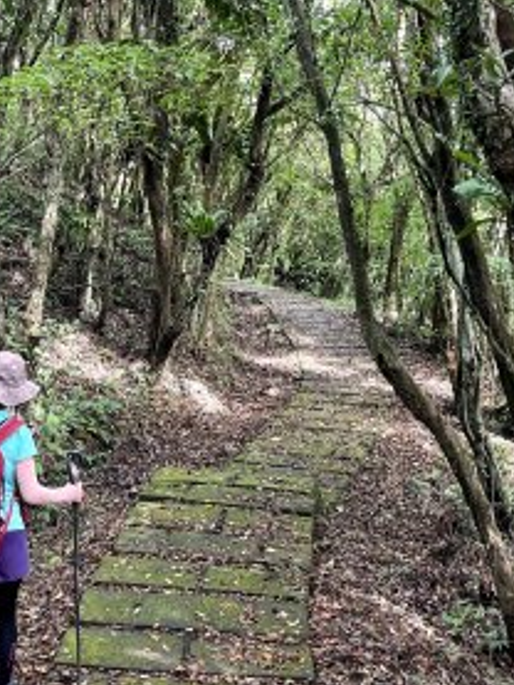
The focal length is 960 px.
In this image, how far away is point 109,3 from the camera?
8.24 metres

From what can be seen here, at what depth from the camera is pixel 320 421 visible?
9561 millimetres

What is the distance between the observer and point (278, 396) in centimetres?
1065

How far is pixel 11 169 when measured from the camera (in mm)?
6582

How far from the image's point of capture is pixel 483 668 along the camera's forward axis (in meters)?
5.03

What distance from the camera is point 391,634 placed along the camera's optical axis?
202 inches

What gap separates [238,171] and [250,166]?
1.74 m

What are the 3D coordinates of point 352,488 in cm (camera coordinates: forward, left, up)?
(757, -71, -108)

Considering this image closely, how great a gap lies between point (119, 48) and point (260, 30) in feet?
7.43

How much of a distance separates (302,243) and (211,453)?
63.4ft

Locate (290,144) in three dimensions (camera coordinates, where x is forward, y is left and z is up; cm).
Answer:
(1169, -41, 244)

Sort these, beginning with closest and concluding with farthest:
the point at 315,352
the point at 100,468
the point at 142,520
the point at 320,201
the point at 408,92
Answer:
1. the point at 408,92
2. the point at 142,520
3. the point at 100,468
4. the point at 315,352
5. the point at 320,201

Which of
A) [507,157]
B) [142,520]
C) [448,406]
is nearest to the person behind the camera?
[507,157]

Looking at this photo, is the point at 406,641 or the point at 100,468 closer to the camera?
the point at 406,641

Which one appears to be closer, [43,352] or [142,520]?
[142,520]

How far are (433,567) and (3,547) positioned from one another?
320 cm

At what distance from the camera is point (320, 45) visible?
7.15m

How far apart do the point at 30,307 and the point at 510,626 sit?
380 centimetres

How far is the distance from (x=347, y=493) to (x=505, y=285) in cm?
204

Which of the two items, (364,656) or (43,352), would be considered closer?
(364,656)

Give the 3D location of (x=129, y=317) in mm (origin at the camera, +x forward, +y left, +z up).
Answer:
(11101, 1468, 298)

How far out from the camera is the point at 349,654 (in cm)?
480

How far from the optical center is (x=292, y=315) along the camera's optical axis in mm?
16916
